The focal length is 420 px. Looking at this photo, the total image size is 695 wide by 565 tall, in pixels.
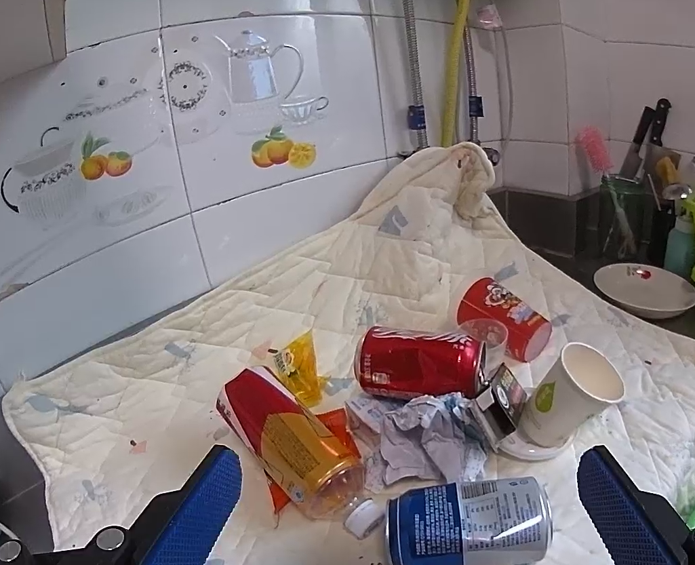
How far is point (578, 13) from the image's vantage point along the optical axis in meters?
0.62

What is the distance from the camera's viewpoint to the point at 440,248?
591mm

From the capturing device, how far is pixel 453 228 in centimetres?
63.1

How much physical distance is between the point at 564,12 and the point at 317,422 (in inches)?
32.09

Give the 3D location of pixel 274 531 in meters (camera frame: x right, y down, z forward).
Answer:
(-0.070, 0.210, 0.311)

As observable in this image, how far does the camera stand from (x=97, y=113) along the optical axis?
0.40 metres

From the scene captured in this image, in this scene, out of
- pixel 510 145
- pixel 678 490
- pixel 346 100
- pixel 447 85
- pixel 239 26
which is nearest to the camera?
pixel 678 490

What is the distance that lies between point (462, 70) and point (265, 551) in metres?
0.78

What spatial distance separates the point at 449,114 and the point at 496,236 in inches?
9.31

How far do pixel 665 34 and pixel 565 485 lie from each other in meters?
0.93

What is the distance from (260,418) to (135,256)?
27.9 cm

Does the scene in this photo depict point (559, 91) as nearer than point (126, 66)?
No

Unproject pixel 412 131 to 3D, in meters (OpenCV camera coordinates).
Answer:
(0.105, -0.263, 0.685)

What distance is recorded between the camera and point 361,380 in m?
0.37

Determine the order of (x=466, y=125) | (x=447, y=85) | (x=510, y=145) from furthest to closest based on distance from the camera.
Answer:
1. (x=510, y=145)
2. (x=466, y=125)
3. (x=447, y=85)

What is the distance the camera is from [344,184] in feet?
2.08

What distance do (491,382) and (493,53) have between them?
2.377 ft

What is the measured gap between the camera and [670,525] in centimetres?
5.6

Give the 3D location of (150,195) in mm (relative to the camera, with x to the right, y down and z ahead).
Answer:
(-244, -112, 470)

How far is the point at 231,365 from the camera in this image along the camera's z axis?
52.3 centimetres

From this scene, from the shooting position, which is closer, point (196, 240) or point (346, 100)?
point (196, 240)

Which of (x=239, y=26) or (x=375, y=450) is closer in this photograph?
(x=375, y=450)

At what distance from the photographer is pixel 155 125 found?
451mm
